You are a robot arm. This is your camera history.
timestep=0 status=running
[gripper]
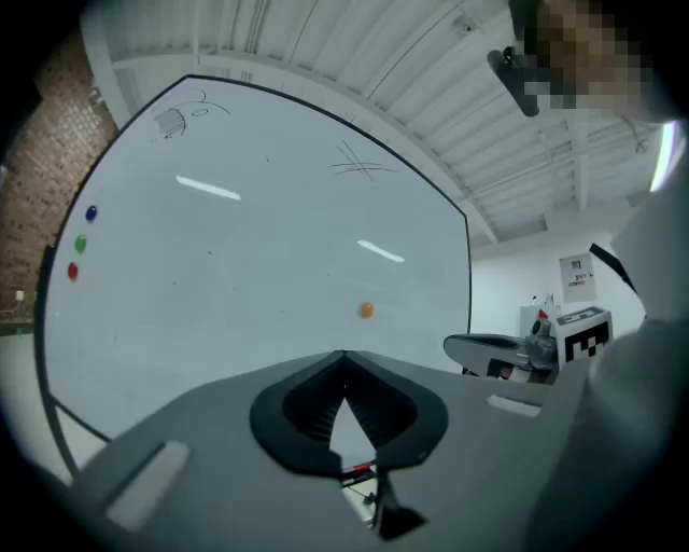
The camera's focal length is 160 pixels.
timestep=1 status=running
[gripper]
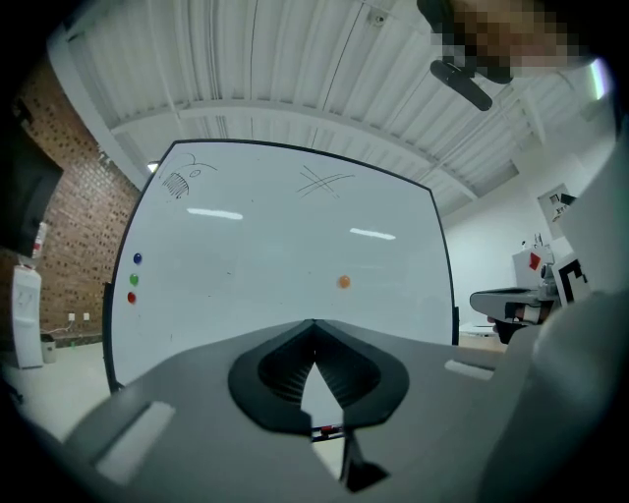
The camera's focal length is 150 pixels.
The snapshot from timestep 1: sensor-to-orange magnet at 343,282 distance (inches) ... 15.1
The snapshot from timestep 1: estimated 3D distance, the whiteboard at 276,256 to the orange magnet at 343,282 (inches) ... 7.3
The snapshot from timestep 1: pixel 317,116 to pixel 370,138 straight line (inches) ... 25.1
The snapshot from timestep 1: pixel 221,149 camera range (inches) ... 16.3
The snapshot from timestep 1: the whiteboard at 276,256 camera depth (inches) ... 14.2
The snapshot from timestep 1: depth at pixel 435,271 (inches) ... 18.8
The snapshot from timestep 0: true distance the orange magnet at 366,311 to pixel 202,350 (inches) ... 11.4
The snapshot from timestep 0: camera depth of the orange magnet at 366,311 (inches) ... 12.5
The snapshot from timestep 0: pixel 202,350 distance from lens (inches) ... 7.1
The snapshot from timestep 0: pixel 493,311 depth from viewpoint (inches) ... 94.7
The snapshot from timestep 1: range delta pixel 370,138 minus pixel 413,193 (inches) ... 32.3
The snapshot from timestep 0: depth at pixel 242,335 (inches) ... 8.3
